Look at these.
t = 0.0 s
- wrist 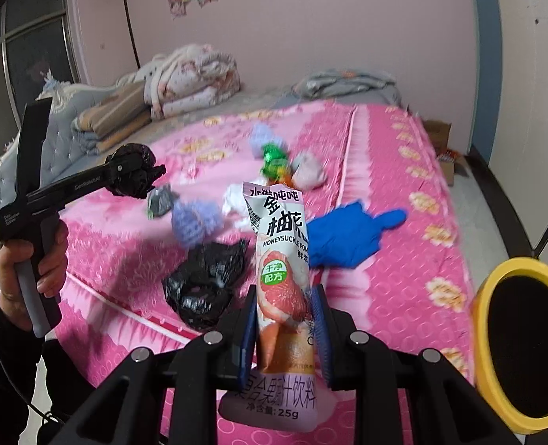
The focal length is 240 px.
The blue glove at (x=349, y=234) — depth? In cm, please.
25.0 centimeters.
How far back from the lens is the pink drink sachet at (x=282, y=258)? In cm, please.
11.4 centimeters.
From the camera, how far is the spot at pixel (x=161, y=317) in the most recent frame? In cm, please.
21.4 centimeters.
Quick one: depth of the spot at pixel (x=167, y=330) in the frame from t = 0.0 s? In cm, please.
20.2 centimeters.
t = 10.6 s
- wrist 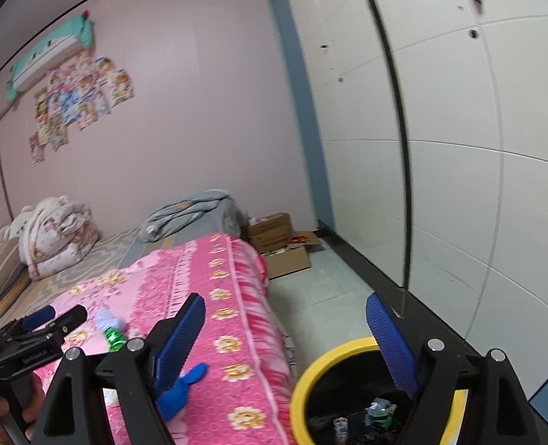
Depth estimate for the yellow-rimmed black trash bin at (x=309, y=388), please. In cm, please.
32.2 centimeters.
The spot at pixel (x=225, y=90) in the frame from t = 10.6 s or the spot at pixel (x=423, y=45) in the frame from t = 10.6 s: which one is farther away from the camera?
The spot at pixel (x=225, y=90) in the frame from t = 10.6 s.
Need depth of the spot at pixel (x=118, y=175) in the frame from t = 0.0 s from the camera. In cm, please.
20.5 centimeters.
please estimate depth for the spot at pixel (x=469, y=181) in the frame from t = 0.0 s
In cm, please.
124.5 centimeters.
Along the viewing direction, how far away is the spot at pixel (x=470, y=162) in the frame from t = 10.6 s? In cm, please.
46.3 centimeters.
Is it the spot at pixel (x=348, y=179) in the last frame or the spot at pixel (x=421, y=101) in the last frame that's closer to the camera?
The spot at pixel (x=421, y=101) in the last frame.
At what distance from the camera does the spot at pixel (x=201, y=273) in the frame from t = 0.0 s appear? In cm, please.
20.8 centimeters.
